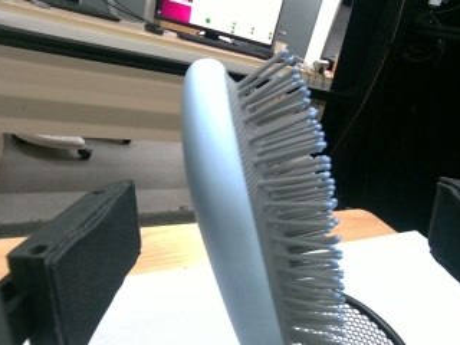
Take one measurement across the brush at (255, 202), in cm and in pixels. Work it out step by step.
Physical size ≈ 3.5 cm
Edge pixels: (194, 209), (332, 194)
Size in pixels = √((332 − 194)² + (209 − 194)²) = 139 px
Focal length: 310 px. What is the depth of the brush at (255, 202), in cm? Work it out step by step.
Depth = focal length × physical size / size in pixels = 310 × 3.5 / 139 = 7.8 cm
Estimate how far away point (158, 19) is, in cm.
143.8
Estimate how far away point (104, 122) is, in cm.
122.8
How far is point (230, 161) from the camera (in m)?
0.073
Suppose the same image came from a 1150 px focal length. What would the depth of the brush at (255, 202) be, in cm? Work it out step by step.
Depth = focal length × physical size / size in pixels = 1150 × 3.5 / 139 = 29.0 cm
